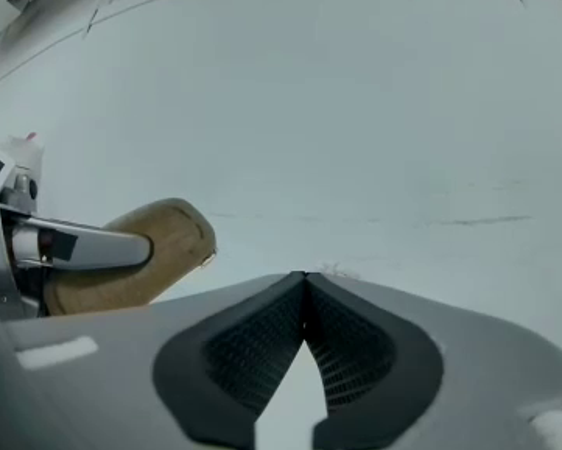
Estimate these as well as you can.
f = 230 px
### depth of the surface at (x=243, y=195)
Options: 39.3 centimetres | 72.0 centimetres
72.0 centimetres

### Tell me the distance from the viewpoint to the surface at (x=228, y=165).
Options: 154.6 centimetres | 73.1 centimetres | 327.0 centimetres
73.1 centimetres

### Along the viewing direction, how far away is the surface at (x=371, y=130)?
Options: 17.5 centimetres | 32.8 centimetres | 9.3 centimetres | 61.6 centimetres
61.6 centimetres

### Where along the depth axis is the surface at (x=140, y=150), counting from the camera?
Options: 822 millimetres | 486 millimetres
822 millimetres

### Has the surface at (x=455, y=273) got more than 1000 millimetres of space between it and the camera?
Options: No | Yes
No

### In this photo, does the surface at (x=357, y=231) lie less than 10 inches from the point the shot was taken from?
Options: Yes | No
No

